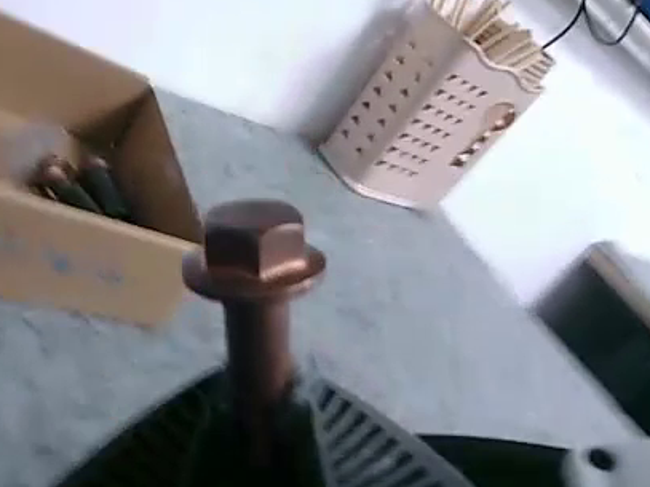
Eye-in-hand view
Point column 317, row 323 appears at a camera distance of 38.6 centimetres.
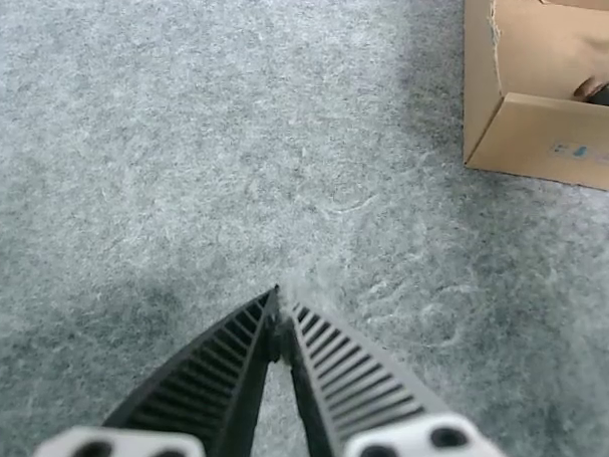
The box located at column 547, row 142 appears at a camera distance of 20.7 centimetres.
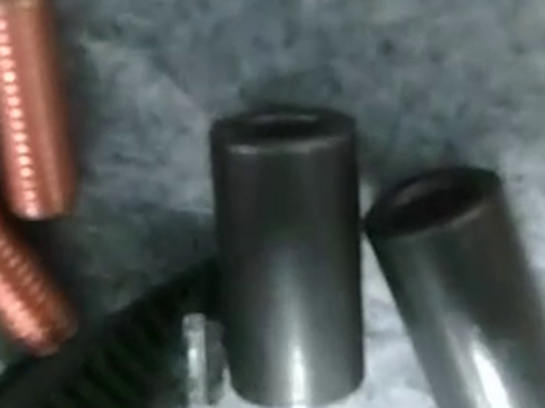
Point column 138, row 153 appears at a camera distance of 9.8 centimetres.
